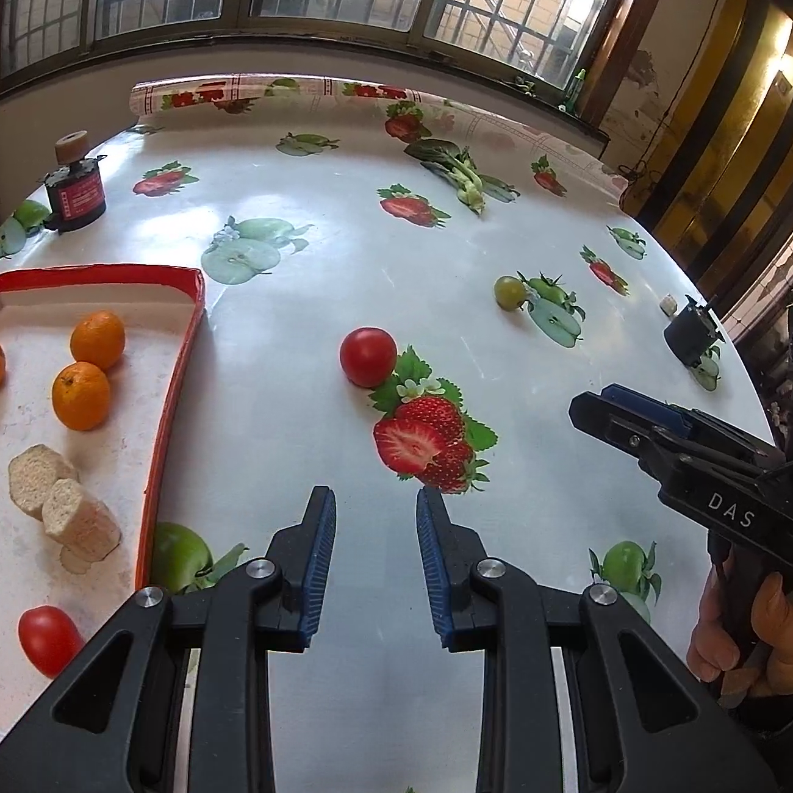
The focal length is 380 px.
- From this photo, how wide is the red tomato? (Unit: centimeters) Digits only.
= 3.2
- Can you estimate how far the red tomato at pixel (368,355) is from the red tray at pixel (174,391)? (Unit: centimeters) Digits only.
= 10.0
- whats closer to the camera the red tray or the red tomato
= red tray
